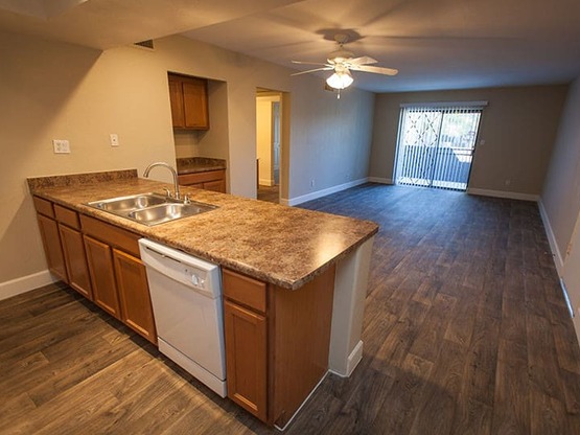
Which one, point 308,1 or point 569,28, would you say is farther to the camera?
point 569,28

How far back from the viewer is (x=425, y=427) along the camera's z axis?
1.44 metres

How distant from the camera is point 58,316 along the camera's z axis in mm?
2218

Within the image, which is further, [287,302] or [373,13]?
[373,13]

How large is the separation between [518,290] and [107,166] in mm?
4022

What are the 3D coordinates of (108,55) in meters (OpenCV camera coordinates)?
(-1.63, -1.44, 2.67)

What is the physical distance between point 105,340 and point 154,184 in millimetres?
1344

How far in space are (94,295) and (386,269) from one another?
260 cm

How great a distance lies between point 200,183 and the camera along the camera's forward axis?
12.4 ft

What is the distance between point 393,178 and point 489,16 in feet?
18.7

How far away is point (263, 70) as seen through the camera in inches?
170

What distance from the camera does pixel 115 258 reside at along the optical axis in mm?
1844

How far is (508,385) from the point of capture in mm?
1694

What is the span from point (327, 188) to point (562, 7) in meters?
4.56

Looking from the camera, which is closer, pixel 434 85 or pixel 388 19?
pixel 388 19

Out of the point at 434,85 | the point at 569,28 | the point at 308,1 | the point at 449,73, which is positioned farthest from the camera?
the point at 434,85

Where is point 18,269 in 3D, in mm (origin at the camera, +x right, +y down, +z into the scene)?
(-2267, 432, 2494)

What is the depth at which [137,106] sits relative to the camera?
9.74 feet

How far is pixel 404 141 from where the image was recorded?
7.90 metres

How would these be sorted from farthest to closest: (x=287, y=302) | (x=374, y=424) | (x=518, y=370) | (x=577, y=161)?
(x=577, y=161) > (x=518, y=370) > (x=374, y=424) > (x=287, y=302)

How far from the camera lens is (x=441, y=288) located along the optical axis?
9.03 ft

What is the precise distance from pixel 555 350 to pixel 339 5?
2.96 m

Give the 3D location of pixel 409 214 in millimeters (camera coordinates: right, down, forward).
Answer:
(2075, -45, 5196)
